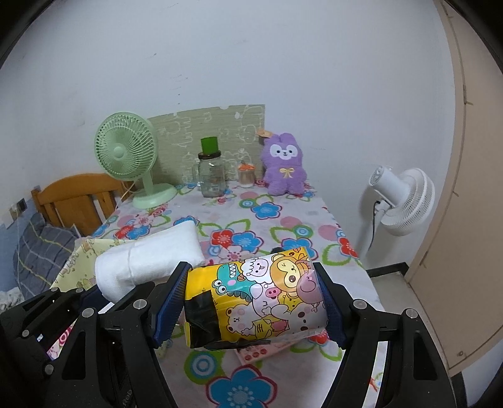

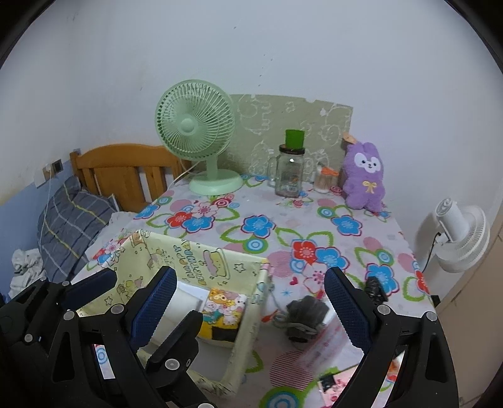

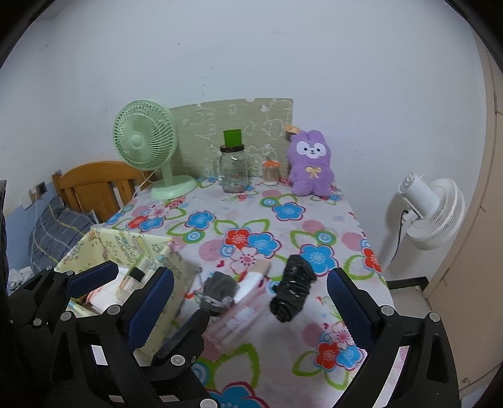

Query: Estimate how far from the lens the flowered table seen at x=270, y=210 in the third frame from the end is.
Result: 52.4 centimetres
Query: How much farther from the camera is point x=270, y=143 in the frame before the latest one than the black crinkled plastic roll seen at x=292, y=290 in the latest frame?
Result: 36.2 centimetres
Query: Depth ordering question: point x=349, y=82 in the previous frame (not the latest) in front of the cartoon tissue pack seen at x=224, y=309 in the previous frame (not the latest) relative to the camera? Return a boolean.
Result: False
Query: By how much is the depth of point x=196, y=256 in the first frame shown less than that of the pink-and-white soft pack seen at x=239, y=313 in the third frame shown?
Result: 10.1 centimetres
